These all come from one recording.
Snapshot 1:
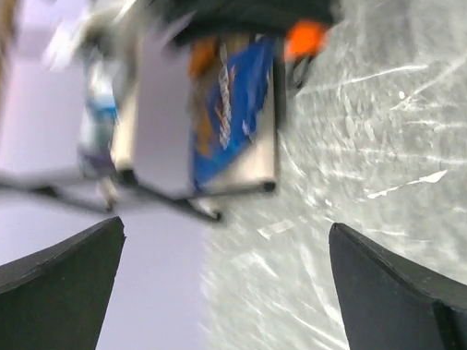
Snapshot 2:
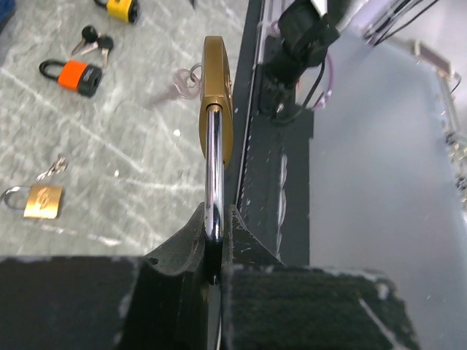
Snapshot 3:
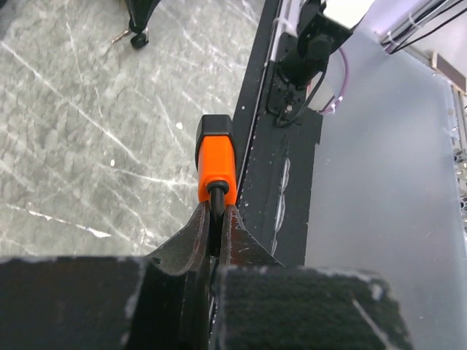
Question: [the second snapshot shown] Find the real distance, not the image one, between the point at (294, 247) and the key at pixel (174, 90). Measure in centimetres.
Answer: 30.3 cm

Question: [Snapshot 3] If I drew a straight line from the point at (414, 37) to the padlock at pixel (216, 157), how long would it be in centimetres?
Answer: 76.6 cm

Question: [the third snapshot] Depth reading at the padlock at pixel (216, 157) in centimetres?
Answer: 14.1 cm

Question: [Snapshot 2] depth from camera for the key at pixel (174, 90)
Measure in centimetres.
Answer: 45.0 cm

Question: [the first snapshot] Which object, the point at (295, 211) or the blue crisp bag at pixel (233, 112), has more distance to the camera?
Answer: the blue crisp bag at pixel (233, 112)

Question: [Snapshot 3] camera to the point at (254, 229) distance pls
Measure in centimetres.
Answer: 39.9 cm

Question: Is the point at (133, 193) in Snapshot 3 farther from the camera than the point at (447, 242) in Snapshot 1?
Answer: yes

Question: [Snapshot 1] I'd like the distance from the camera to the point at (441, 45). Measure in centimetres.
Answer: 30.0 cm

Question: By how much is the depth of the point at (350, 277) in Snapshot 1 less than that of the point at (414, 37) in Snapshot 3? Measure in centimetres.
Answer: 55.4 cm

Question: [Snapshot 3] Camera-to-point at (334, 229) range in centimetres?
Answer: 45.2 cm

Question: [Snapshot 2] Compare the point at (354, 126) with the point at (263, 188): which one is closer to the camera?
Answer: the point at (263, 188)

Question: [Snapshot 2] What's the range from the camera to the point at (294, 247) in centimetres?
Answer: 41.7 cm

